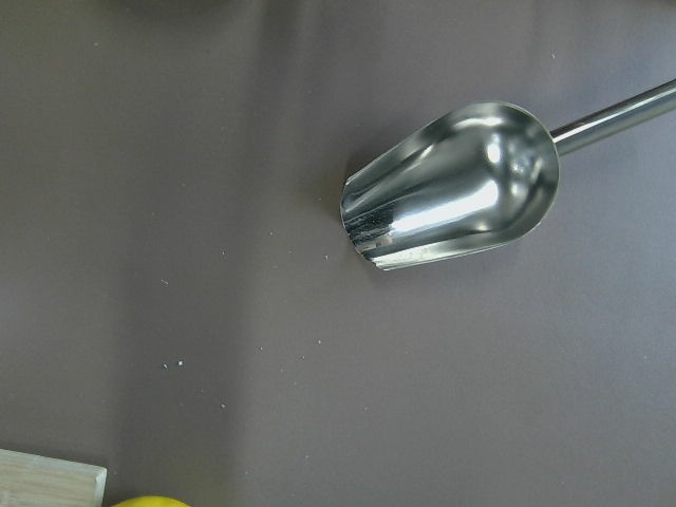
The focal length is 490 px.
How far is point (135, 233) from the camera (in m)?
0.35
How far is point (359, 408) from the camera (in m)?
0.37
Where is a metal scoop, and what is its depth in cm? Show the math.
Location: (455, 186)
Edge pixels: (491, 103), (535, 225)
Apparent size = √((535 − 491)² + (225 − 103)²) = 130 px
Real size ≈ 8.7 cm
Depth = focal length × real size ÷ apparent size = 490 × 8.7 ÷ 130 = 32.8 cm
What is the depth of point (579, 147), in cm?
32.5
